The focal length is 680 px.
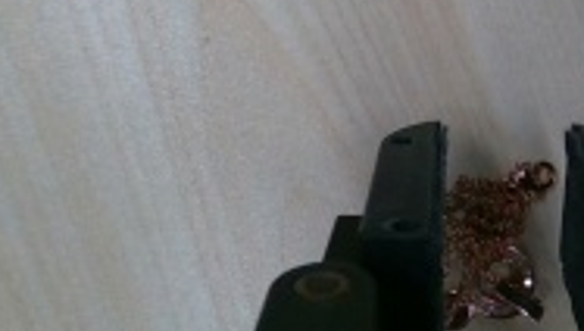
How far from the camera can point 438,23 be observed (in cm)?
11.1

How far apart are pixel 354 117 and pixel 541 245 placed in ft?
0.128

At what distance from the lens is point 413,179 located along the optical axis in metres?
0.080

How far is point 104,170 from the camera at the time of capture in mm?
124

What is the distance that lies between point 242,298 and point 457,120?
1.89 inches

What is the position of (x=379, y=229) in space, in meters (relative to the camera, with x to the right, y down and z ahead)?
(0.010, 0.007, 0.073)

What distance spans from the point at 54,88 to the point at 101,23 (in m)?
0.014

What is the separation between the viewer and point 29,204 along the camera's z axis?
0.418 ft

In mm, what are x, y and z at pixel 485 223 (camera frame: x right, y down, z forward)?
(33, 10, 111)

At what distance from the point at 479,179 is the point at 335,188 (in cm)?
2.5

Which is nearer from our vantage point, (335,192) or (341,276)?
(341,276)

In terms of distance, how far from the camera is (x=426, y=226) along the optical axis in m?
0.072

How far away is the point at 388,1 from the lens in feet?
0.368

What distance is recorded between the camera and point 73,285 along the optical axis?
0.418 feet

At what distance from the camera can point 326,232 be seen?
118mm

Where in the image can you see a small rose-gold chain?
(488,242)
